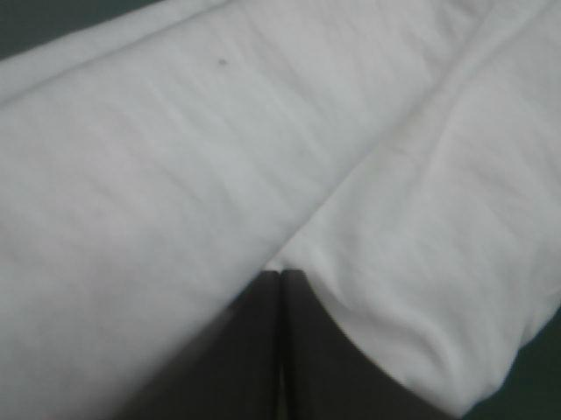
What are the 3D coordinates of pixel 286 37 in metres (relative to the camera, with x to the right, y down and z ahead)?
(0.003, -0.047, 0.136)

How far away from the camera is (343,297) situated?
124 mm

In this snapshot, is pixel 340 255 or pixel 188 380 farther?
pixel 340 255

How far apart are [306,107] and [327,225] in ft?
0.120

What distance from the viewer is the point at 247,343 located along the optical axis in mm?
81

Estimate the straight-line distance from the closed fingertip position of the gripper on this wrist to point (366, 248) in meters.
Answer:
0.030

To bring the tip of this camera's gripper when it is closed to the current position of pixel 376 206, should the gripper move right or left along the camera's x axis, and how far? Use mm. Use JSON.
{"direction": "right", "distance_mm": 30}

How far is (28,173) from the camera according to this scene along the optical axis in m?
0.098

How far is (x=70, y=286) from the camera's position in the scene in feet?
0.312

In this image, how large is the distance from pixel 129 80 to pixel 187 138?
0.069ft

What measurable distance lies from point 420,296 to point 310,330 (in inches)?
2.31

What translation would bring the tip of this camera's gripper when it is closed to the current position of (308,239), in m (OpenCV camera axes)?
(0.007, -0.017, 0.006)

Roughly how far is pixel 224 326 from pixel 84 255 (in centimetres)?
3.6

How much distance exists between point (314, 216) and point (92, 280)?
0.204 feet

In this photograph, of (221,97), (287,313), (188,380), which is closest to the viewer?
(188,380)

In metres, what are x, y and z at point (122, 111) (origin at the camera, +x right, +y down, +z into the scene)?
(-0.039, -0.019, 0.109)

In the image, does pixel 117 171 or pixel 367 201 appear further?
pixel 367 201

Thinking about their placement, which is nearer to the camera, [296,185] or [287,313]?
[287,313]

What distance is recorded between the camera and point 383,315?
0.411 ft

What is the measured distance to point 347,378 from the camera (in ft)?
0.225

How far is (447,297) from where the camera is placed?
0.134m

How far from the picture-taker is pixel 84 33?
117 millimetres

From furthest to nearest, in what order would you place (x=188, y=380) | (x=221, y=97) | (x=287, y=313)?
(x=221, y=97) → (x=287, y=313) → (x=188, y=380)

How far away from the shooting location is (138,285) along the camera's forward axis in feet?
0.330

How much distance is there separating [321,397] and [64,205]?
0.230ft

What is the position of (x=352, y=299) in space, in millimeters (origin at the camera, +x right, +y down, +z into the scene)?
(22, 32, 125)
